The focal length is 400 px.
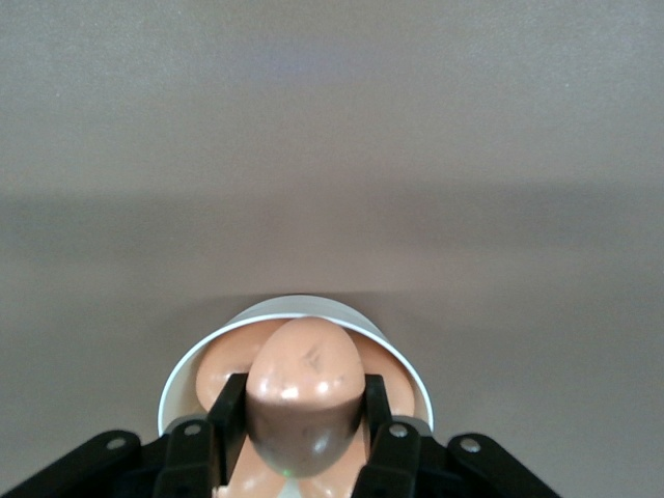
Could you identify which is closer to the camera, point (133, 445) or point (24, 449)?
point (133, 445)

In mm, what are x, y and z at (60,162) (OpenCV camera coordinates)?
(-126, -41, 183)

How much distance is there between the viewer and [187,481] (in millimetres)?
89

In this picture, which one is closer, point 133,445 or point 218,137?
point 133,445

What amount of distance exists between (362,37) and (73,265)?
0.574 ft

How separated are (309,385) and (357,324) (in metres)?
0.041

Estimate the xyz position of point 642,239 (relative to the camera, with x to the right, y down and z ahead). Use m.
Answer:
(0.156, -0.006, 0.201)

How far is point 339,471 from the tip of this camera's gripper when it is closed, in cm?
4.9

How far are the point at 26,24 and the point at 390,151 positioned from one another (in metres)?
0.162

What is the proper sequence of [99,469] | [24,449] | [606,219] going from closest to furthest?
[99,469], [606,219], [24,449]

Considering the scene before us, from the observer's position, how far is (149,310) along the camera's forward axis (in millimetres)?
207

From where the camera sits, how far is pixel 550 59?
0.573 feet

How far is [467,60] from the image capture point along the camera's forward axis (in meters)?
0.174

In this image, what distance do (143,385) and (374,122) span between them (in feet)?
0.607

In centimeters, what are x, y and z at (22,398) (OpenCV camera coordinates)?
(-17.4, 8.3, 22.1)

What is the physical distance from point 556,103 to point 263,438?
0.613ft

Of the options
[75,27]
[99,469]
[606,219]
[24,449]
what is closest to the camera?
[99,469]

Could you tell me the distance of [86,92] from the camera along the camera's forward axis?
17.4 cm

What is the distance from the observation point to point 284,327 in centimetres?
15.5

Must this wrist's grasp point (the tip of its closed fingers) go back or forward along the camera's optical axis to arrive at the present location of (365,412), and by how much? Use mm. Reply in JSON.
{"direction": "back", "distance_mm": 29}

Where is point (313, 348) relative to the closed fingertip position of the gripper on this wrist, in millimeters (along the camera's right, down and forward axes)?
(3, -25, -19)

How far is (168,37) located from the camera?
16.8 centimetres

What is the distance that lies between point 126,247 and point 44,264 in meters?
0.043

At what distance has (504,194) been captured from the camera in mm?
193

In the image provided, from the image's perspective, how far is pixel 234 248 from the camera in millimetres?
198

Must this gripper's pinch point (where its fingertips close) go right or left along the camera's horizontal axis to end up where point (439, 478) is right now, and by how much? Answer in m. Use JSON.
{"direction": "right", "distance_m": 0.038}
